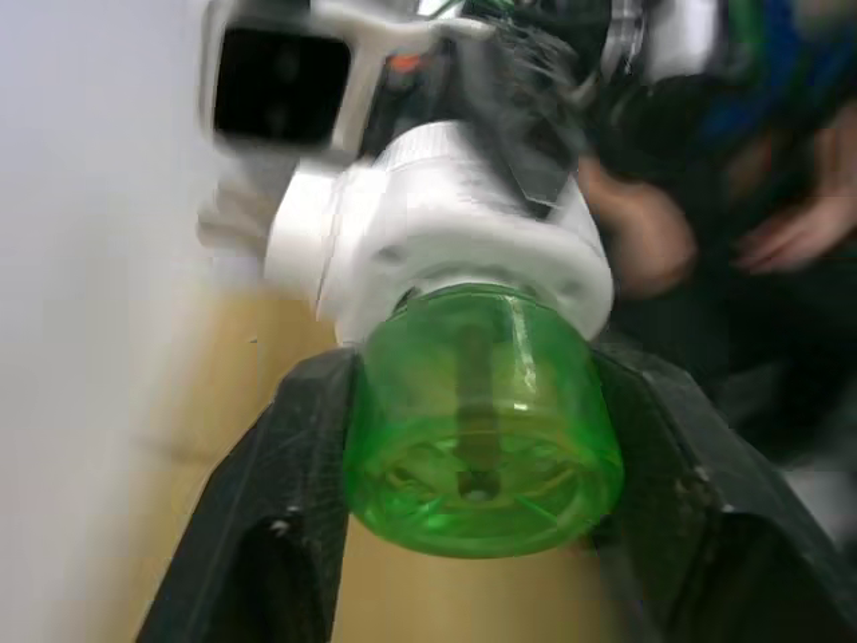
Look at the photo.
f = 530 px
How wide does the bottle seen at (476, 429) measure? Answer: 4.0 cm
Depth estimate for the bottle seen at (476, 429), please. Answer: 7.4 cm
